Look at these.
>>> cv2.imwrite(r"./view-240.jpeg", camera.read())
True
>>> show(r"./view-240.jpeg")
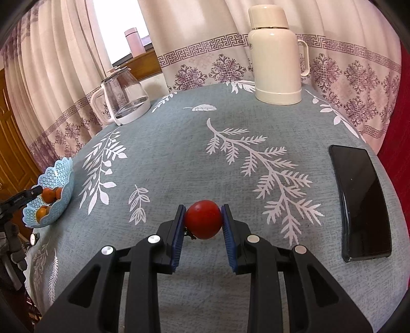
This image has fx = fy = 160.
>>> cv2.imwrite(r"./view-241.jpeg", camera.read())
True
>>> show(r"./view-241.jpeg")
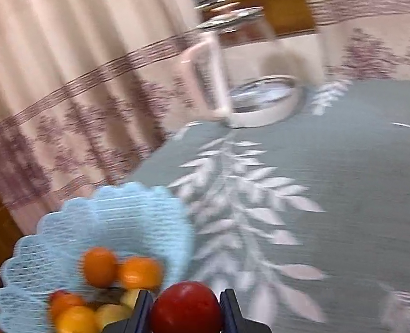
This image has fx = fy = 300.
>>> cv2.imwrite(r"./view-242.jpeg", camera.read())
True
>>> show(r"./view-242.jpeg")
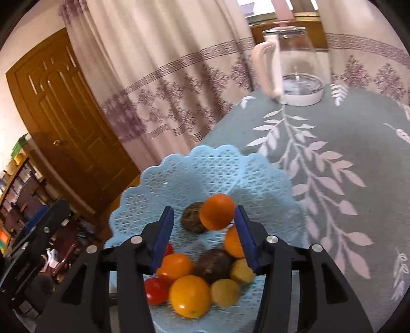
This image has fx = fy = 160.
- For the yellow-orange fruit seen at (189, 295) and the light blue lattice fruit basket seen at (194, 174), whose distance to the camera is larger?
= light blue lattice fruit basket
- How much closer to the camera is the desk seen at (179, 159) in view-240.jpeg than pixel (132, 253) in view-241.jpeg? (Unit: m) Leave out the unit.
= 0.064
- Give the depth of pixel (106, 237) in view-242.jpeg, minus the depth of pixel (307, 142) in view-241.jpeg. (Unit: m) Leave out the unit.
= 0.838
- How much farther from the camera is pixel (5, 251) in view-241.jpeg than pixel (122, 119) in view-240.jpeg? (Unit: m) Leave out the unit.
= 1.026
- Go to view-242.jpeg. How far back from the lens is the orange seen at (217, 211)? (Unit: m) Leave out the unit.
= 0.146
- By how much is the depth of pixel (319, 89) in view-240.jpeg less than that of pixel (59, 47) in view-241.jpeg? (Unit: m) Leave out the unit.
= 0.368
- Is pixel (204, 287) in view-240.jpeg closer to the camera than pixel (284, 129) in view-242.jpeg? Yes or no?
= yes
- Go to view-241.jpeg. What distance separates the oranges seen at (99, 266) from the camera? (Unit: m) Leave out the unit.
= 0.246
